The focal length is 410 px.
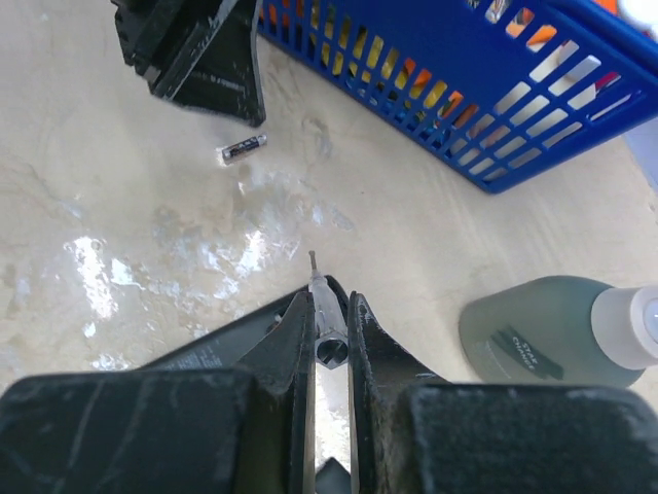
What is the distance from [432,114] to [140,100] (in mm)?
263

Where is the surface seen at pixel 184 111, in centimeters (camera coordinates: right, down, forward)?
(-14.0, -13.0, 36.9)

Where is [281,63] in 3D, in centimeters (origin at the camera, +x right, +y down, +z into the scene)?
(-5.7, -19.2, 40.6)

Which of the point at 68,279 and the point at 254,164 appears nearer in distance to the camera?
the point at 68,279

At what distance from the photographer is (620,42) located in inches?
8.42

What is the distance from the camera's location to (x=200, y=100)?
0.25 m

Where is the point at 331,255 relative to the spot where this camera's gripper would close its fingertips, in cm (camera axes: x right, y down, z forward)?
(-0.4, -1.6, 21.0)

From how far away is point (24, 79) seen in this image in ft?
1.14

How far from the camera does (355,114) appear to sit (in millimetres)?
407

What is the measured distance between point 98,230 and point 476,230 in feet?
1.11

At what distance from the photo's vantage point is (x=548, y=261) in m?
0.41

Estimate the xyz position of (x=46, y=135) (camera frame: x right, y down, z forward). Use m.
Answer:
(-0.245, -0.099, 0.337)

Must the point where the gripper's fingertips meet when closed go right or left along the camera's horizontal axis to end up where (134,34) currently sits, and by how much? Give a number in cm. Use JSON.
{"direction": "left", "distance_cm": 10.3}

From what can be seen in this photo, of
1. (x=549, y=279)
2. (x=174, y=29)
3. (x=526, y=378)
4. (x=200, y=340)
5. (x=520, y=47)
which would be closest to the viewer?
(x=526, y=378)

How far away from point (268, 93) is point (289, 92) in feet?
0.07

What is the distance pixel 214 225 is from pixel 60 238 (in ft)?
0.39

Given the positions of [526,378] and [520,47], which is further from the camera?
[520,47]

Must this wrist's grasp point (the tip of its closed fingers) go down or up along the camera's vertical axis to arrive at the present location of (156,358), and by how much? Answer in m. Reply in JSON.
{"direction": "down", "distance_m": 0.062}

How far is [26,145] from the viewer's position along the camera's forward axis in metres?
0.33

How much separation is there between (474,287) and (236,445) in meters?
0.37

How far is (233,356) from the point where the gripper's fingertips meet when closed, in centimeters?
18.2

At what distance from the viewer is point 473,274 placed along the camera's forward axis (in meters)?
0.38

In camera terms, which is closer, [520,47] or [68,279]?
[520,47]

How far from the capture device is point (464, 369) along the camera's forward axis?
13.94 inches

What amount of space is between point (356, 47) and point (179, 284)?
0.25 m

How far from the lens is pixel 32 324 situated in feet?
0.97

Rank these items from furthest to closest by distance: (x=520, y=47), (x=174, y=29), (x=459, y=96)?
(x=459, y=96), (x=520, y=47), (x=174, y=29)
